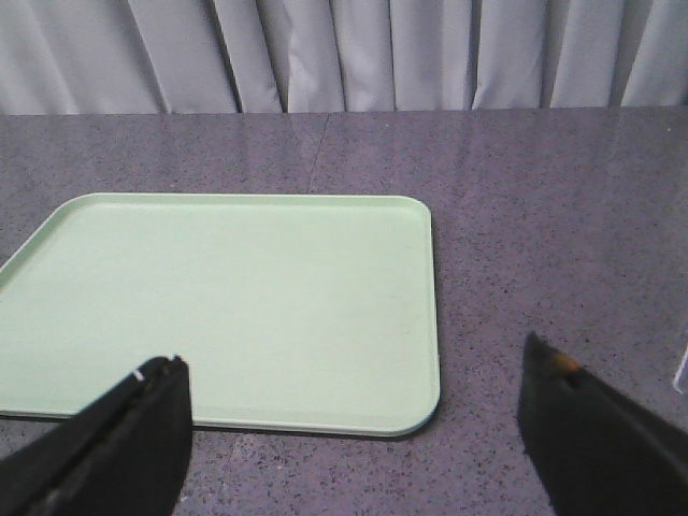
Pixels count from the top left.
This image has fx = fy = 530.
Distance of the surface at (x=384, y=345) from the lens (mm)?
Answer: Roughly 387 mm.
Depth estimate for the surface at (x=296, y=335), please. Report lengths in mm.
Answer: Roughly 399 mm.
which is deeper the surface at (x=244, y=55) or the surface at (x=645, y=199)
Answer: The surface at (x=244, y=55).
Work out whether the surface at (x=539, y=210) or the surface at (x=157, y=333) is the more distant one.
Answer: The surface at (x=539, y=210).
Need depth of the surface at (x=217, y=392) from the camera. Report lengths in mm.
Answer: Roughly 362 mm.
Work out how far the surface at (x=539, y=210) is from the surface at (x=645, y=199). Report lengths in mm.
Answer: Roughly 105 mm.
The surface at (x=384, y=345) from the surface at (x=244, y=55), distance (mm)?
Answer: Roughly 491 mm.
